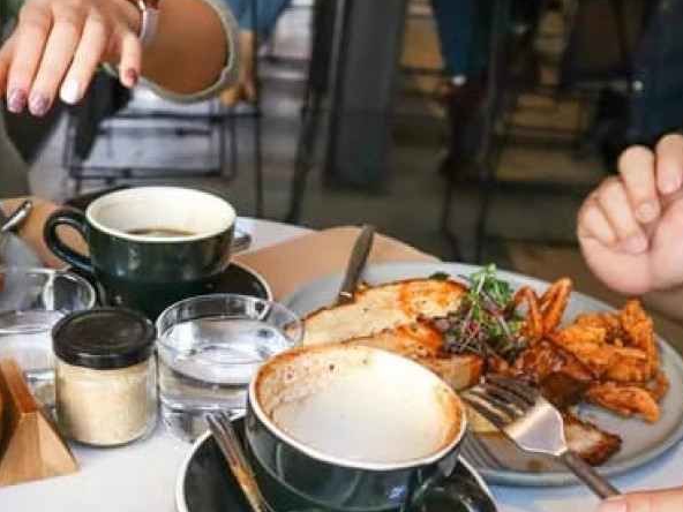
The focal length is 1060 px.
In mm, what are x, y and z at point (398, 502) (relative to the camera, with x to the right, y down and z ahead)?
(32, 139, 597)

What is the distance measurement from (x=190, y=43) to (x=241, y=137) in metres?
2.43

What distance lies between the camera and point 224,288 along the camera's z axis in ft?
3.04

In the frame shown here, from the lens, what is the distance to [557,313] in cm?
94

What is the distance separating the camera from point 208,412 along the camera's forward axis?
78 cm

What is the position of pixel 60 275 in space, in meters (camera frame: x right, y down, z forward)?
(-0.23, 0.02, 0.87)

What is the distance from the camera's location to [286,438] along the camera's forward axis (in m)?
0.59

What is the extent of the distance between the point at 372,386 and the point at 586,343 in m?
0.29

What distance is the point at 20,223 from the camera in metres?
1.07

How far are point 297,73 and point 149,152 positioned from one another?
113 cm

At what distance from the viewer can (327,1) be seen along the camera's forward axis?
3191mm

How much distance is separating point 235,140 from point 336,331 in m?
2.73

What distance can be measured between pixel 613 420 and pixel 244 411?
12.3 inches

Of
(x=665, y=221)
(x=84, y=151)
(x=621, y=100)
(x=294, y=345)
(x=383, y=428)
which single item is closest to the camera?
(x=383, y=428)

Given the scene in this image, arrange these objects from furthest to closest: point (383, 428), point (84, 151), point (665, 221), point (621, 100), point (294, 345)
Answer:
point (621, 100), point (84, 151), point (665, 221), point (294, 345), point (383, 428)

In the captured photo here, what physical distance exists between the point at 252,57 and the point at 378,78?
387 millimetres

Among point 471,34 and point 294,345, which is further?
point 471,34

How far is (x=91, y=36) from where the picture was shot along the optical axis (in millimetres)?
901

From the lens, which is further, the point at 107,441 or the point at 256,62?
the point at 256,62

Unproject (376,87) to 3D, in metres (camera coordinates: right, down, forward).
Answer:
(0.11, -0.51, 3.21)

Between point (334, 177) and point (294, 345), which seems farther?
point (334, 177)

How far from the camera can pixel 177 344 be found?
803 millimetres

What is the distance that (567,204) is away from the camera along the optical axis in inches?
132
